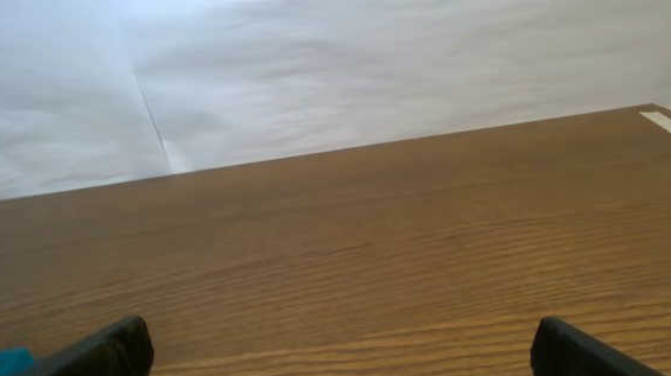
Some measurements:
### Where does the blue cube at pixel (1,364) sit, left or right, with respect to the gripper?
Left.

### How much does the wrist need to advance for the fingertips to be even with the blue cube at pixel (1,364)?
~5.2 inches.

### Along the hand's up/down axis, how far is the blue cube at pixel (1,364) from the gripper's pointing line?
Down 6.7 inches.

